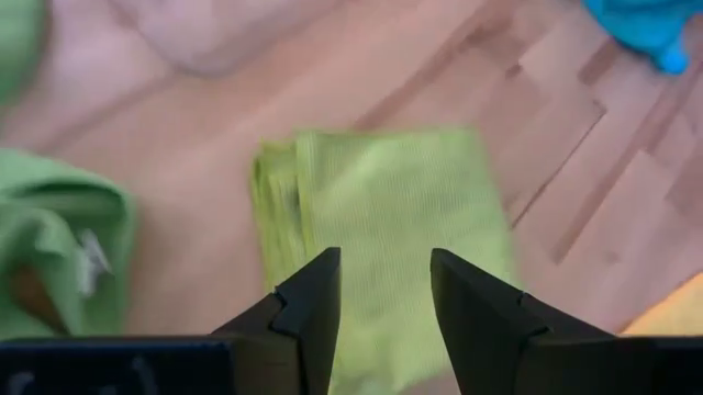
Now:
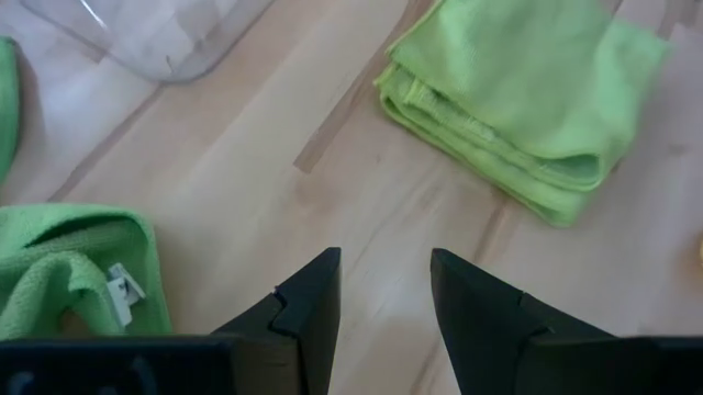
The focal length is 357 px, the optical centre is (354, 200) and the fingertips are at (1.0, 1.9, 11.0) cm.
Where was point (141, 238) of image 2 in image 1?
[120, 215]
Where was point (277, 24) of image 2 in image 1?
[304, 42]
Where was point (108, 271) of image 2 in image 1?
[80, 239]
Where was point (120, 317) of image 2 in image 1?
[81, 287]
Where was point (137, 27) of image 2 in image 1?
[172, 8]
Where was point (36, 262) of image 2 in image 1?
[15, 215]
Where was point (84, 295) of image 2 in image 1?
[50, 257]
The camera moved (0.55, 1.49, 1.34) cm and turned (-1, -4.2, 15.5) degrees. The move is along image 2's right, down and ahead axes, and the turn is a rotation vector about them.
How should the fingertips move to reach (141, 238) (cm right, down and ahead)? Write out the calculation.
Match in image 1: (120, 215)
Lens distortion: small
Without the rotation = (120, 215) rotated by (1, 4.2, -15.5) degrees = (167, 264)
Shift in x = 167 - 141 = 26 px
Pixels from centre = 167 - 354 = -187 px
Depth = (focal length * move right - pixels from centre * move ahead) / shift = (357 * 0.55 - (-187) * 1.34) / 26 = (196.35 - (-250.58)) / 26 = 446.93 / 26 = 17.2 cm
Right of the camera = (x - centre x) * depth / focal length = (141 - 354) * 17.2 / 357 = -10.3 cm
Down from the camera = (y - centre y) * depth / focal length = (238 - 200) * 17.2 / 357 = 1.8 cm
Offset = (right, down, depth) - fingertips = (-10.3, 1.8, 17.2) - (1.0, 1.9, 11.0) = (-11.3, -0.1, 6.2) cm
Between the fingers? no
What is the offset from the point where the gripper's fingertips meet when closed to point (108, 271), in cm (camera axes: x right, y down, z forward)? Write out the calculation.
Match in image 1: (80, 239)
Lens distortion: small
Without the rotation = (80, 239) rotated by (1, 4.2, -15.5) degrees = (138, 296)
Shift in x = 138 - 108 = 30 px
Pixels from centre = 138 - 354 = -216 px
Depth = (focal length * move right - pixels from centre * move ahead) / shift = (357 * 0.55 - (-216) * 1.34) / 30 = (196.35 - (-289.44)) / 30 = 485.79 / 30 = 16.2 cm
Right of the camera ≈ -11.3 cm
Down from the camera ≈ 3.3 cm
Offset = (right, down, depth) - fingertips = (-11.3, 3.3, 16.2) - (1.0, 1.9, 11.0) = (-12.3, 1.4, 5.2) cm
Between the fingers? no
